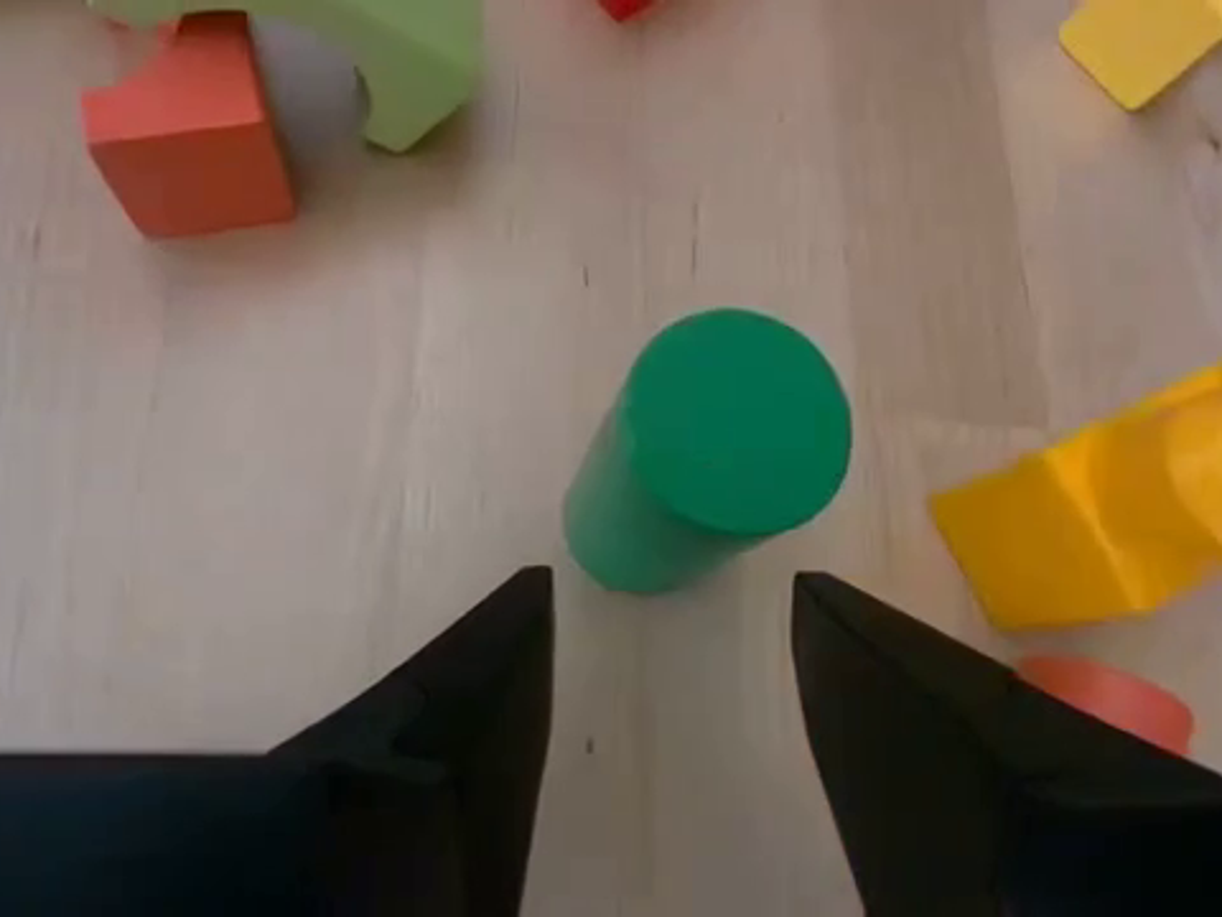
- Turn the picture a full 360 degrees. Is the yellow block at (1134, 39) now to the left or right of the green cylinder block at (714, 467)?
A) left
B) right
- B)
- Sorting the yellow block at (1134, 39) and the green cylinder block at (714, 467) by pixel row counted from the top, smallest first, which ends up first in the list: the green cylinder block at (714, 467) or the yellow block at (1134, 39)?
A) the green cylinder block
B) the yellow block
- B)
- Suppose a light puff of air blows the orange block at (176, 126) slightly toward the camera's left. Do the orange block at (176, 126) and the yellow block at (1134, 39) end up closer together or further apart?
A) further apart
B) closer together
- A)
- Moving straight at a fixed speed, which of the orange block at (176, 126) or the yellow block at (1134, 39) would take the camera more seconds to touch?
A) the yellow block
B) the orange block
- A)
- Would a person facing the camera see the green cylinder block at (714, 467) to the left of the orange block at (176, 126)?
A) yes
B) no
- A)
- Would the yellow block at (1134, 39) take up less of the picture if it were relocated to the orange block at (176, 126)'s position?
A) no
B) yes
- A)
